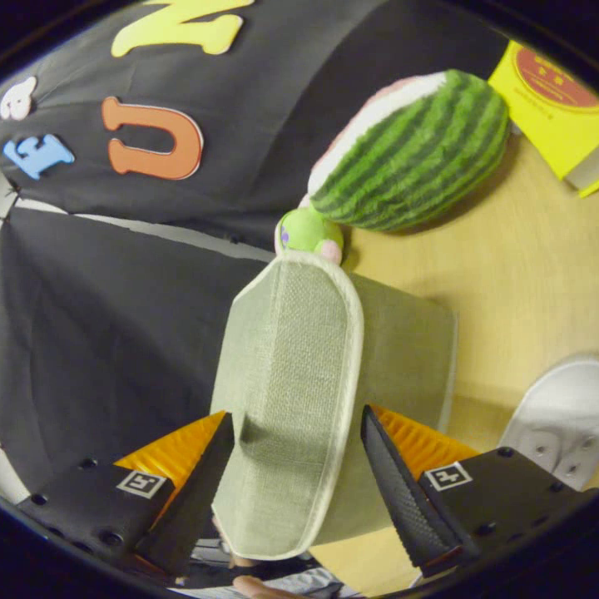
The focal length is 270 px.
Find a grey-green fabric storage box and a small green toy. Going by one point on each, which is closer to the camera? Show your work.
Grey-green fabric storage box: at (408, 357), depth ≈ 16.4 cm
Small green toy: at (308, 233), depth ≈ 39.9 cm
Comparison: 16.4 < 39.9
Answer: grey-green fabric storage box
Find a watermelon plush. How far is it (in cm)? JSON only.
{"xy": [416, 154], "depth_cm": 16.8}
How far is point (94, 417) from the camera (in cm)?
67.4
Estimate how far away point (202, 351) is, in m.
0.911
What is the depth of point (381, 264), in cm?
34.9
